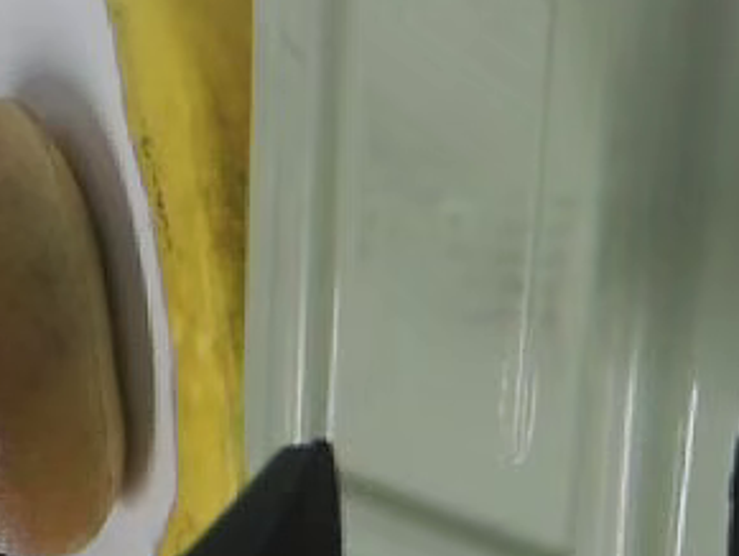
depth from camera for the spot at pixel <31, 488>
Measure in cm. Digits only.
32.0

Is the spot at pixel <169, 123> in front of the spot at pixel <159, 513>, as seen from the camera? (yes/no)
yes

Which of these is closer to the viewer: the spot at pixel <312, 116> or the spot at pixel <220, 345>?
spot at pixel <312, 116>

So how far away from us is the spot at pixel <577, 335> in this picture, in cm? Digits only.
17.9

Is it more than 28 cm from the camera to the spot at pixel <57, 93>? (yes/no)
yes

